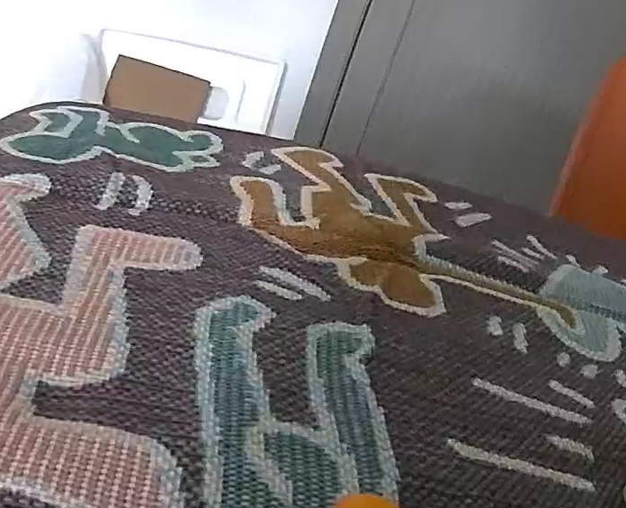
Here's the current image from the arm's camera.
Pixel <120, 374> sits 9 inches from the camera.
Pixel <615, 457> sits 10 inches from the camera.
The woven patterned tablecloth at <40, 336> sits 9 inches from the camera.
